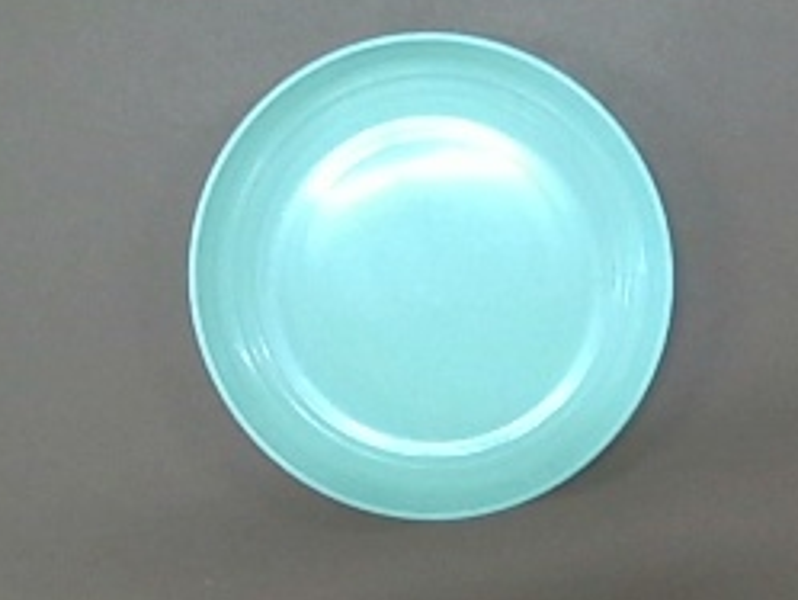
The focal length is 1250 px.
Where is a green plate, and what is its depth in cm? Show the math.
Position in the image: (431, 235)
Endpoints: (431, 33), (431, 518)
Size in pixels = 518 - 33 = 485 px
Real size: about 19.8 cm
Distance = focal length * real size / size in pixels = 1250 * 19.8 / 485 = 51.0 cm
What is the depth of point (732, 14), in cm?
50.9
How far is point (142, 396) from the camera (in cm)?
54.3
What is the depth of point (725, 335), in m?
0.533
